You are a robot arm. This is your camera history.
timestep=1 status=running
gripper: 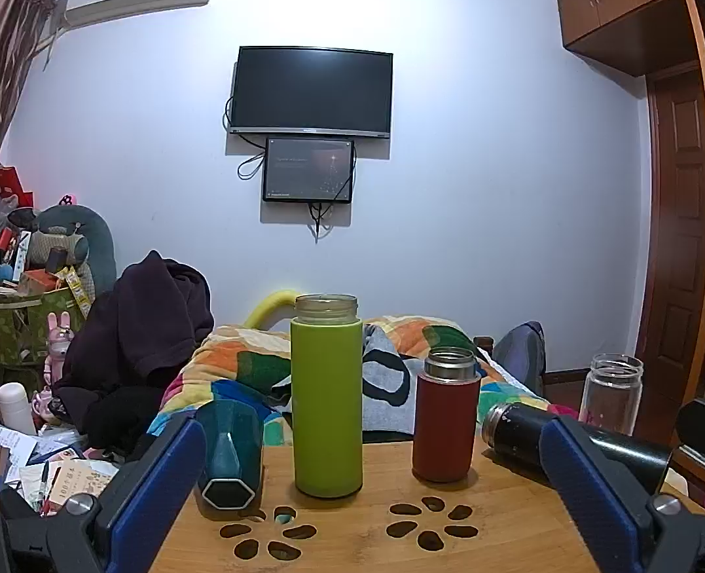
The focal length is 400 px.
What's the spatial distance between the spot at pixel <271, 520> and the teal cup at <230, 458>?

0.2 ft

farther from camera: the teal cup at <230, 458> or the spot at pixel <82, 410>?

the spot at pixel <82, 410>

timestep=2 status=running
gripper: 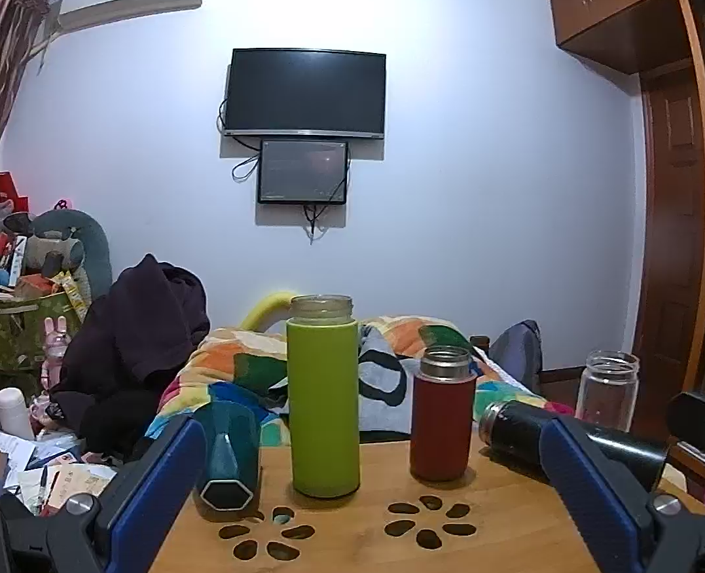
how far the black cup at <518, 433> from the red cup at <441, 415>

0.3 ft

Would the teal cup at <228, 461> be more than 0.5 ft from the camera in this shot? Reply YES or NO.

YES

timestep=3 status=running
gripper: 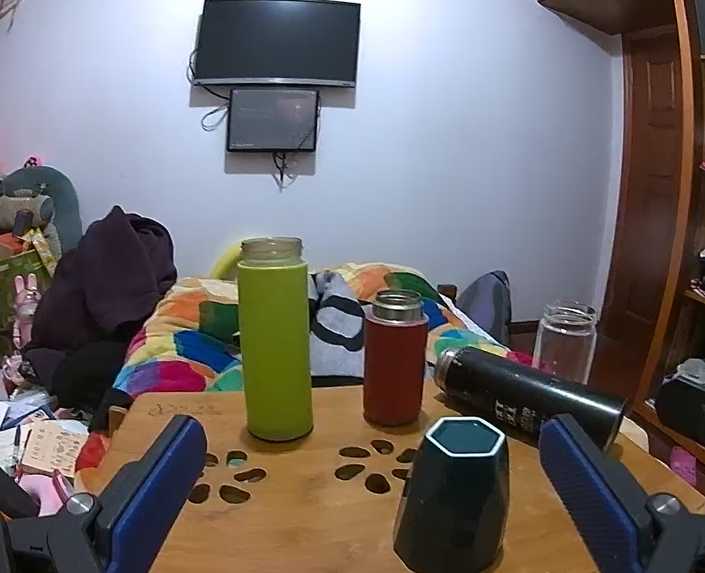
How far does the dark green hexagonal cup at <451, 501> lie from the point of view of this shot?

0.6 ft

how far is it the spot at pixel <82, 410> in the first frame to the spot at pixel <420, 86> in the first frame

6.4 ft

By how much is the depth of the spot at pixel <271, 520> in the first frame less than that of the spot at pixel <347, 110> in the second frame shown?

4.9 ft

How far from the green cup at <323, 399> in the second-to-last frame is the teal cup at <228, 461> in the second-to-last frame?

0.3 ft

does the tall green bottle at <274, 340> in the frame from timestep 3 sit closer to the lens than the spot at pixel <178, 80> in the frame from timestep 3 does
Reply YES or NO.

YES

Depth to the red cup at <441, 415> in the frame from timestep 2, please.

1.2 ft

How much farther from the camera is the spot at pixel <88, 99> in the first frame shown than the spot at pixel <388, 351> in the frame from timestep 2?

2.8 ft

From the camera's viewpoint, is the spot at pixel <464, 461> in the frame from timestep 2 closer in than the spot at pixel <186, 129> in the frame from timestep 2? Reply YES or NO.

YES

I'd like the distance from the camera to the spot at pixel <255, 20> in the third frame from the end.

5.5 ft

